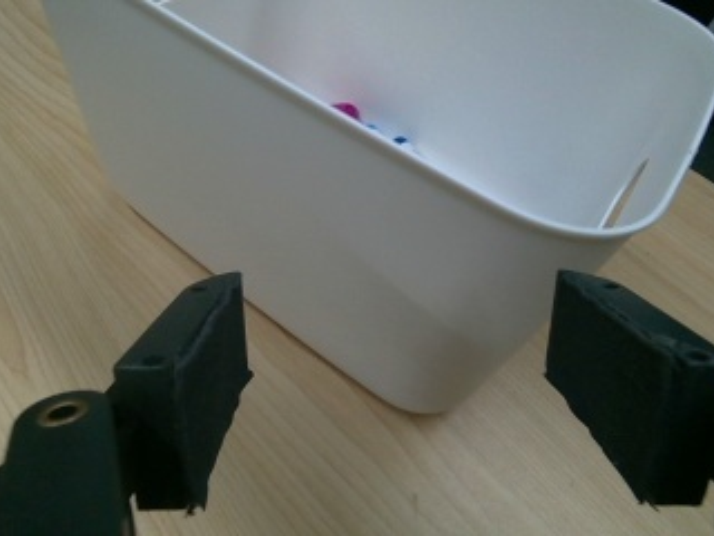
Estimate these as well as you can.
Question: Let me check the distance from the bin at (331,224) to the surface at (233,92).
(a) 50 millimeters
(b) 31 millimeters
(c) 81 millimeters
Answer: a

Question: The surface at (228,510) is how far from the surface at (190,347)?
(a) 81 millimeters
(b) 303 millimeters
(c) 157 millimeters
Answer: c

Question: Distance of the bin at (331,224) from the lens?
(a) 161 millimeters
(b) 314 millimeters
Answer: a

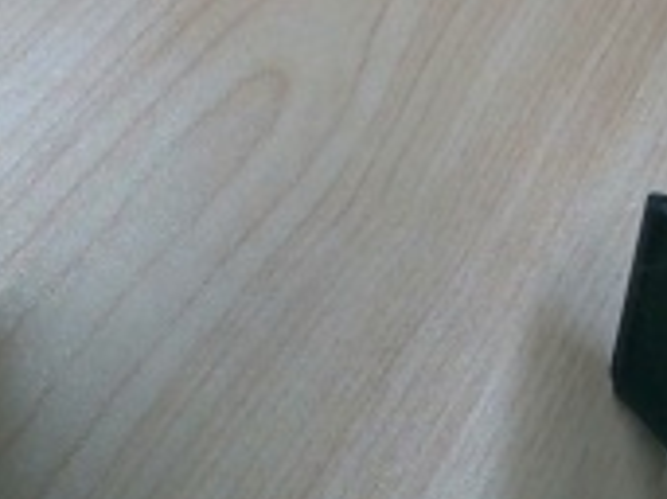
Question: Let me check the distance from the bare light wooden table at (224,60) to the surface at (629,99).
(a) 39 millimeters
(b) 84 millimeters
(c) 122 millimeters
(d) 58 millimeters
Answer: d

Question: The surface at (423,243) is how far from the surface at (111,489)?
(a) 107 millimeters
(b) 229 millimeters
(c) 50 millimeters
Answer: c

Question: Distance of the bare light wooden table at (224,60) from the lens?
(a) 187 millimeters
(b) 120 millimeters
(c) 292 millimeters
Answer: b

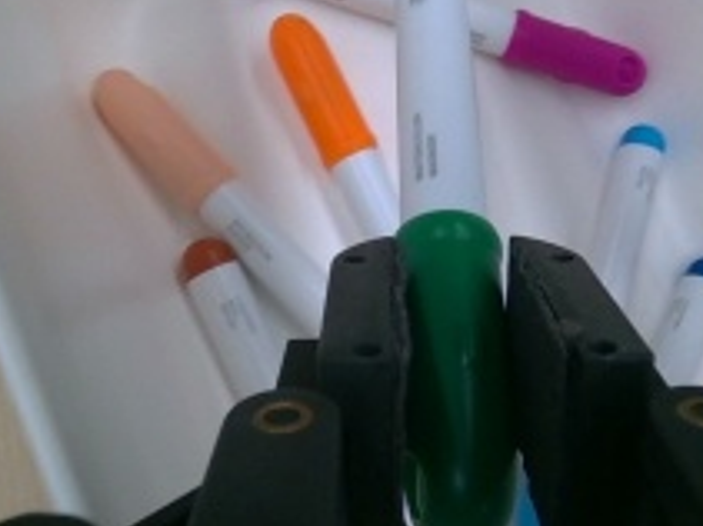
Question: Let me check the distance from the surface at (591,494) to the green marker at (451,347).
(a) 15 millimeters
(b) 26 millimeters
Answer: b

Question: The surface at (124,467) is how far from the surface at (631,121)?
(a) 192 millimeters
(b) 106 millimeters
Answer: a

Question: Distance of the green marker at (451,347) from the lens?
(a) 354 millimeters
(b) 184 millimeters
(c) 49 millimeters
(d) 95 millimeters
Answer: d

